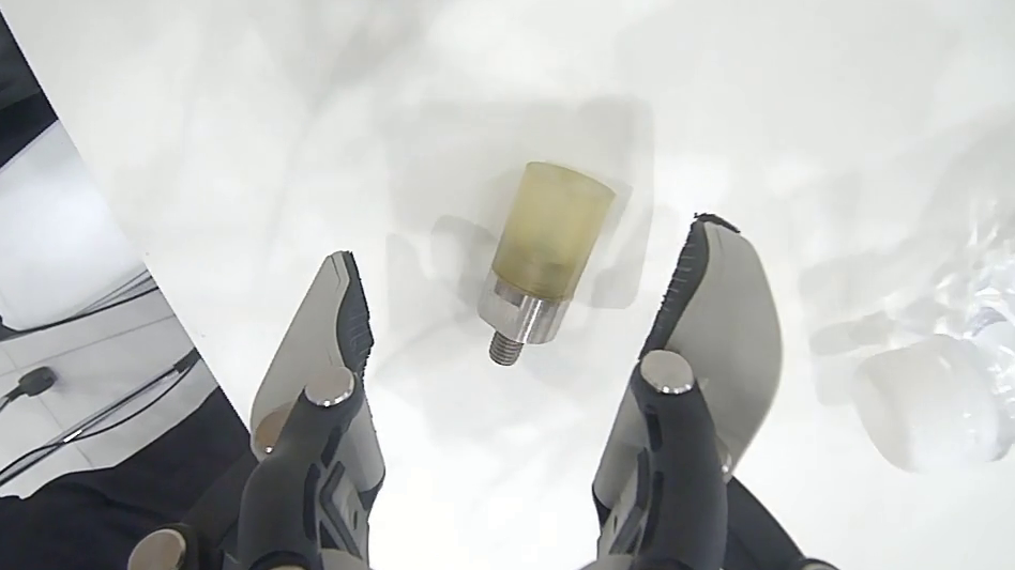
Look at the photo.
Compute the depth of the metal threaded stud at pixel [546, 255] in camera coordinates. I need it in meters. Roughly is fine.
approx. 0.14 m
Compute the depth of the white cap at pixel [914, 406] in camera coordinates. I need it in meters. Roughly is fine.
approx. 0.12 m
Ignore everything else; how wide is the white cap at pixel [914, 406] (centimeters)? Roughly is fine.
approx. 3 cm
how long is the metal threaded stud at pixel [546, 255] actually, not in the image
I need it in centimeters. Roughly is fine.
approx. 6 cm
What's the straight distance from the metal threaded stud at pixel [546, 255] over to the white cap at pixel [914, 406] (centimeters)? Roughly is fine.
approx. 10 cm
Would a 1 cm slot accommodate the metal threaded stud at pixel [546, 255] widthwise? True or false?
false
